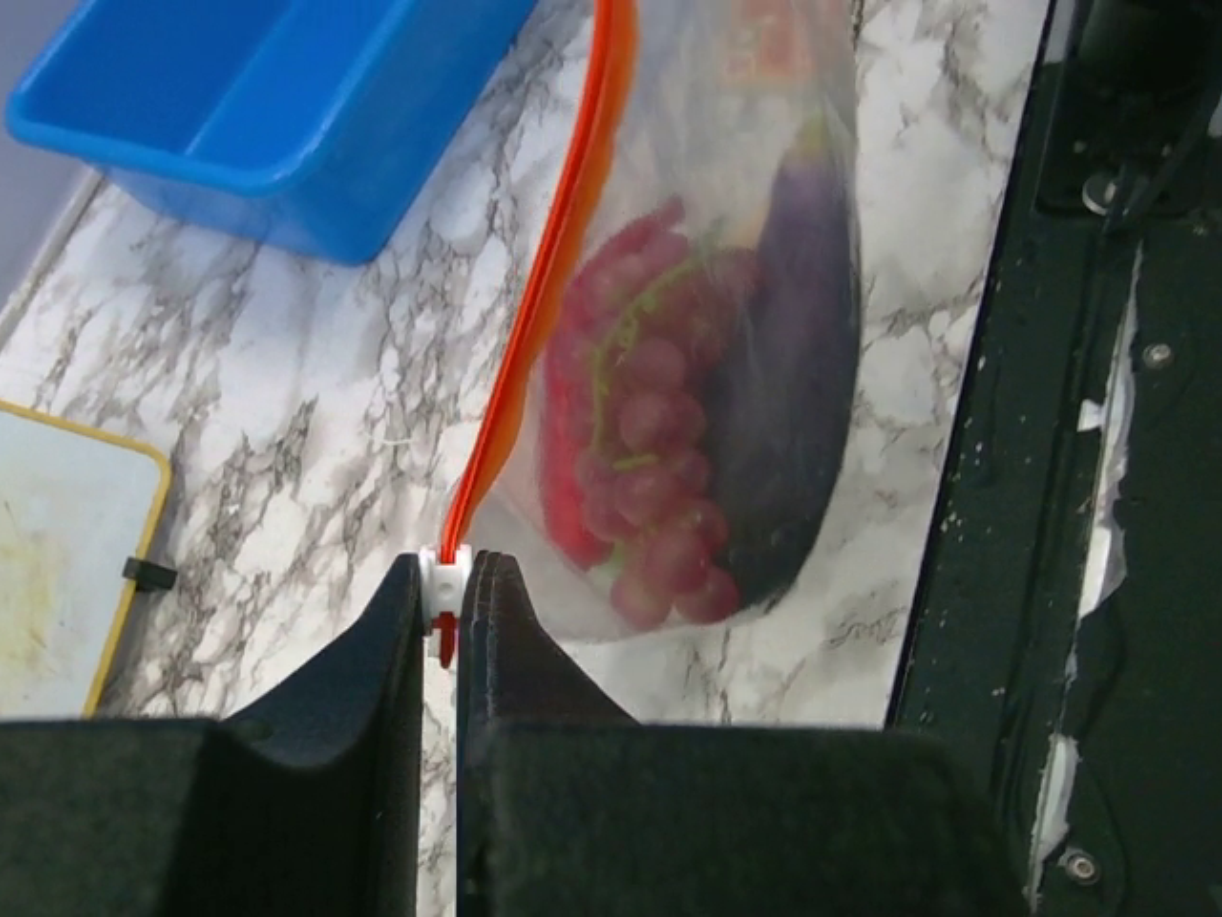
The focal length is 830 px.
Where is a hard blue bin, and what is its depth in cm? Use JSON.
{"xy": [264, 113], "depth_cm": 69.3}
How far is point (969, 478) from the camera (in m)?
0.403
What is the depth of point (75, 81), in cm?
61.7
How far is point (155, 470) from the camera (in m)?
0.530
